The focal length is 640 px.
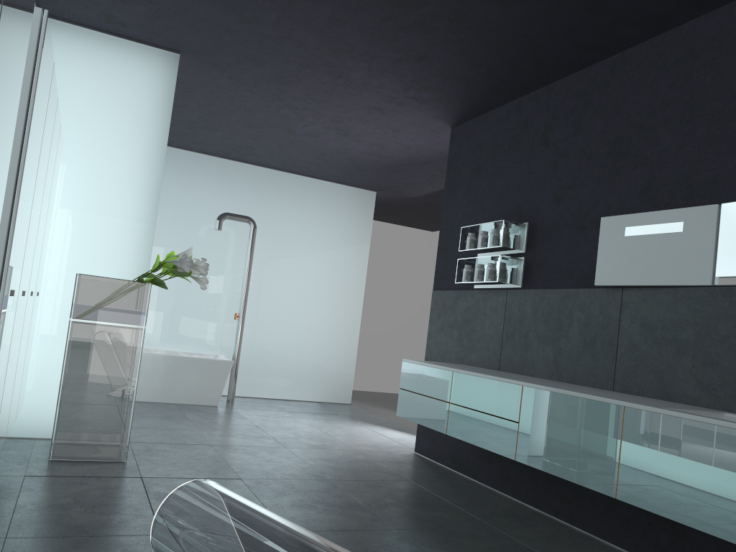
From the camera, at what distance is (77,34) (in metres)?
5.86

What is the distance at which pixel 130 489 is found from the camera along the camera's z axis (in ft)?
14.9

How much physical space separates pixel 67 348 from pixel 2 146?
3.33 meters

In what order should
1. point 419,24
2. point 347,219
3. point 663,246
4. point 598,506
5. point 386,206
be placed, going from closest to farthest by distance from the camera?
1. point 663,246
2. point 598,506
3. point 419,24
4. point 347,219
5. point 386,206

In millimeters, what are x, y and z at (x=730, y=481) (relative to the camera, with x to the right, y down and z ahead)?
(1739, 917, 3055)

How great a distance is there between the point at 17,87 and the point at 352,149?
22.3ft

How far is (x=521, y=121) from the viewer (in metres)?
6.25

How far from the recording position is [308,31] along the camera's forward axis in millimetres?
5454

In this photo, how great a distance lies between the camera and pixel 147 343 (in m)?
8.69

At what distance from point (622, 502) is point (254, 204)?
753 cm

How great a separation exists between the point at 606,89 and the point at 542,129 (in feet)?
2.58

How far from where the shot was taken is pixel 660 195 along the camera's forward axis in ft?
15.1

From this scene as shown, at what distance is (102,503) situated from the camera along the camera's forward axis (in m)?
4.14

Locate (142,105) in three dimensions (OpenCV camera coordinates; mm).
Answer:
(-2151, -1762, 6083)

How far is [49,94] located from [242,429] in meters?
4.77

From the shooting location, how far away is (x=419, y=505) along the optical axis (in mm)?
5006

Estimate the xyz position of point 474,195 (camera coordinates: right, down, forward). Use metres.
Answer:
(1.15, -1.02, 6.84)

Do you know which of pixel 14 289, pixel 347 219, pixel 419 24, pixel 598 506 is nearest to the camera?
pixel 14 289

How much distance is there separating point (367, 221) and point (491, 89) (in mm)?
5241

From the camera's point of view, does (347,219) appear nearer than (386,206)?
Yes

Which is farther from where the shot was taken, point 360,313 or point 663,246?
point 360,313

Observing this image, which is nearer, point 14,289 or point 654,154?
point 14,289

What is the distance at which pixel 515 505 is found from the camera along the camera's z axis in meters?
5.37
